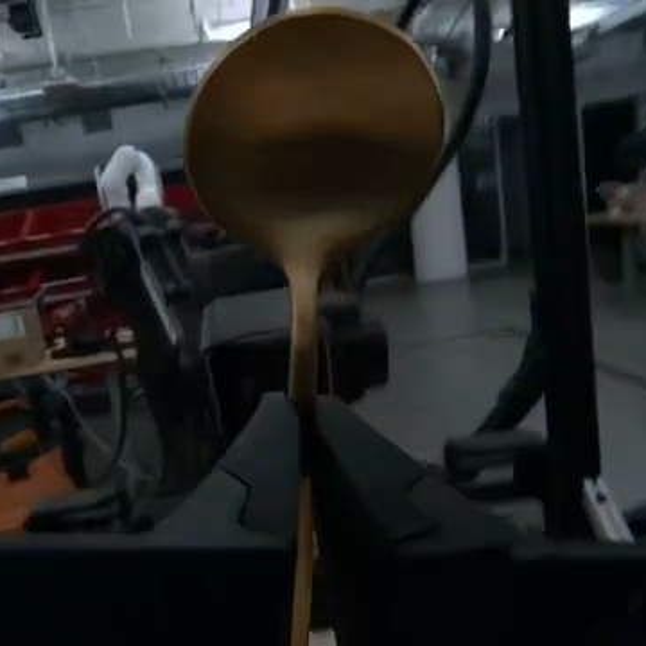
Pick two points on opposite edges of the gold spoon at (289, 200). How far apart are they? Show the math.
Physical size ≈ 3.3 cm
Endpoints: (186, 150), (367, 238)
Apparent size = √((367 - 186)² + (238 - 150)²) = 201 px
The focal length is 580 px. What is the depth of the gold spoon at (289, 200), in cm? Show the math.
Depth = focal length × physical size / apparent size = 580 × 3.3 / 201 = 9.5 cm
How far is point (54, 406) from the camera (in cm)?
285.2
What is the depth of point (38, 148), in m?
4.648
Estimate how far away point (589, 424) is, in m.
0.533
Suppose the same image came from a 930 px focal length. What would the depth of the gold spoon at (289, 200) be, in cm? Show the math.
Depth = focal length × physical size / apparent size = 930 × 3.3 / 201 = 15.3 cm
